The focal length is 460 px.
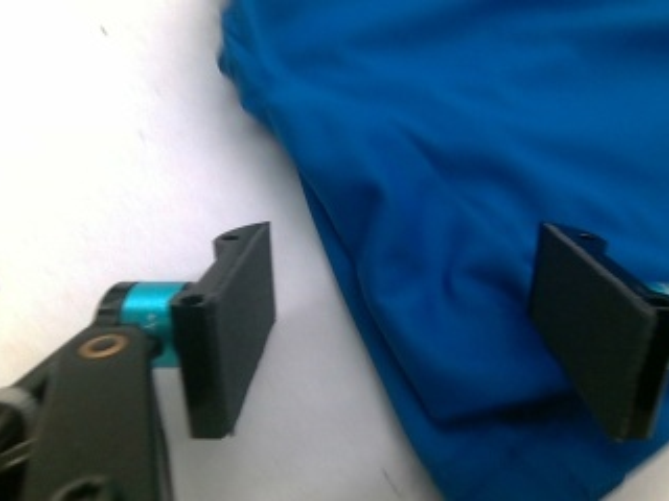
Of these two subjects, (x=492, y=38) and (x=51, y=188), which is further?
(x=492, y=38)

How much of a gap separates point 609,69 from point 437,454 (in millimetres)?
149

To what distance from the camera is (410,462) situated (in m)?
0.093

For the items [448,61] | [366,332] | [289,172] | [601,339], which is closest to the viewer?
[601,339]

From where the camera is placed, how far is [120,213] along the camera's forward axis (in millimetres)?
121

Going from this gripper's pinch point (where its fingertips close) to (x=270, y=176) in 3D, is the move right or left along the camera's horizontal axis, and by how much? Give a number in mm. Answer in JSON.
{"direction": "left", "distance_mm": 35}

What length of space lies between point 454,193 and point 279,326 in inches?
2.19

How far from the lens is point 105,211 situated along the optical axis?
12.1 cm

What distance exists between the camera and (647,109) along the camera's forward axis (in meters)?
0.144

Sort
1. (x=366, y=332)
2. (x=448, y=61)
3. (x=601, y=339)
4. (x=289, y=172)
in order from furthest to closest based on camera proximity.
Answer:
(x=448, y=61) → (x=289, y=172) → (x=366, y=332) → (x=601, y=339)

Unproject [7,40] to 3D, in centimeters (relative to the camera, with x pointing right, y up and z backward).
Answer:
(-10.3, 6.7, -15.0)

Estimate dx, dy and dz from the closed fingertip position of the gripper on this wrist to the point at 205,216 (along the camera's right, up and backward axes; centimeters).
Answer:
(-5.1, 1.7, -0.9)

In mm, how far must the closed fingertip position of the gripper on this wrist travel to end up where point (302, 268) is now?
26

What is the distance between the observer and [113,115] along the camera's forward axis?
0.450ft

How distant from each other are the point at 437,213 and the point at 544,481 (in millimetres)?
60

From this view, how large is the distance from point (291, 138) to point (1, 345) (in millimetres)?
79

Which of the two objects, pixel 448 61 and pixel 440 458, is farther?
pixel 448 61

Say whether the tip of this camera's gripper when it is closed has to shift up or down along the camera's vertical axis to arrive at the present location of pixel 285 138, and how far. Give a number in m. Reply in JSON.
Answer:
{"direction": "up", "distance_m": 0.035}

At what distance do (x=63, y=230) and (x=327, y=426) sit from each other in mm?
81

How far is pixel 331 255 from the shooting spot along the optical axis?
10.8 cm

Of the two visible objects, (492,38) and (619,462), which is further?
(492,38)

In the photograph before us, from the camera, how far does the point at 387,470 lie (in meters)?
0.094

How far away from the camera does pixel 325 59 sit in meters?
0.135

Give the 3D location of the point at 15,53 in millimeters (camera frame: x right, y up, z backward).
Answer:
(-99, 62, -148)

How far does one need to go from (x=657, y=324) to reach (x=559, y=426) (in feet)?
0.097

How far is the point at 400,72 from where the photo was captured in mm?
142

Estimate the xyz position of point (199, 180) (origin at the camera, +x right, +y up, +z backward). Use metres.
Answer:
(-0.037, 0.019, -0.128)
